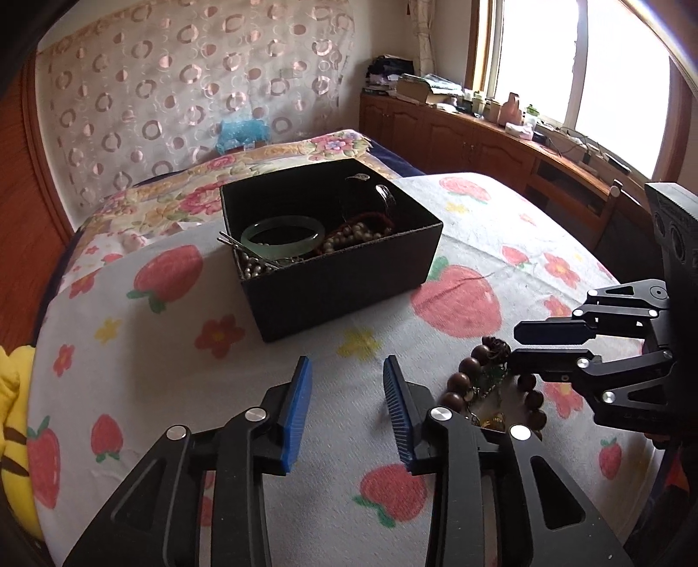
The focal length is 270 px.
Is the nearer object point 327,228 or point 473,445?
point 473,445

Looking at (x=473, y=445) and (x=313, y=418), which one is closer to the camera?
(x=473, y=445)

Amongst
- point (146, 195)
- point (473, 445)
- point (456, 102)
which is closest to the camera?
point (473, 445)

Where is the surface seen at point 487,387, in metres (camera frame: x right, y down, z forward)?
(0.084, 0.055, 0.141)

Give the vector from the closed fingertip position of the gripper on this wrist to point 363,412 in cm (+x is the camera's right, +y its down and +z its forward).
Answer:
(0.8, 2.8, 0.6)

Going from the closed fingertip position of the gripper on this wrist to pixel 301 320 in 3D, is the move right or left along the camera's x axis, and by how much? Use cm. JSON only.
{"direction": "left", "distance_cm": 2.9}

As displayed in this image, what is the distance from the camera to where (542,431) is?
0.122 m

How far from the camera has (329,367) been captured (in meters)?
0.154

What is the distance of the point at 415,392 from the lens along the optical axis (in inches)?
3.58

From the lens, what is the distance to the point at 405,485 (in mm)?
109

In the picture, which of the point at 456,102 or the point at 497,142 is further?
the point at 456,102

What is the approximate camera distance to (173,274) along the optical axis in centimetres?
20.1

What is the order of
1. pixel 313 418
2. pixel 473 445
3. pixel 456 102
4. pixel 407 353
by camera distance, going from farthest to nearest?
pixel 456 102 > pixel 407 353 > pixel 313 418 > pixel 473 445

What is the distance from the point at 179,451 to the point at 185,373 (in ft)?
0.347

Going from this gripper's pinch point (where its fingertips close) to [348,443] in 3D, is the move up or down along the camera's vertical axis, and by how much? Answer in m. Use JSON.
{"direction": "down", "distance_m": 0.041}

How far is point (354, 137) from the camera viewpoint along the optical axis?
3.913 feet

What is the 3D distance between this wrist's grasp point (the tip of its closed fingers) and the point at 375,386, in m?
0.028

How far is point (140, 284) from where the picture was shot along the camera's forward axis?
0.192 meters

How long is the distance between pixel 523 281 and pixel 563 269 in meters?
0.084

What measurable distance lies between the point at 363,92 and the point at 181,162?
4.946ft

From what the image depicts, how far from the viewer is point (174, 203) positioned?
0.844 meters

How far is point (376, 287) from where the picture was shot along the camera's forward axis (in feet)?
0.564

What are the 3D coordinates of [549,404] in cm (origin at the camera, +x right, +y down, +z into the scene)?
(13.6, 7.3, 13.3)

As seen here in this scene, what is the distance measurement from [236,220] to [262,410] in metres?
0.182

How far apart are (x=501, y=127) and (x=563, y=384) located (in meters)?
1.603

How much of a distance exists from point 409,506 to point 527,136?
153.7cm

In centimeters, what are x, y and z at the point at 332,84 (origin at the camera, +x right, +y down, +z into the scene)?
(-12.6, -160.3, 156.3)
